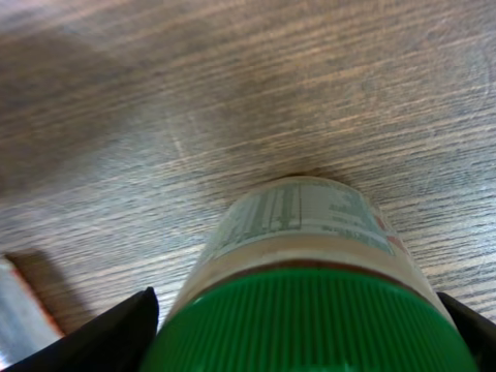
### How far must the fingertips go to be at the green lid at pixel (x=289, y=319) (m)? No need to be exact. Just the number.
0.04

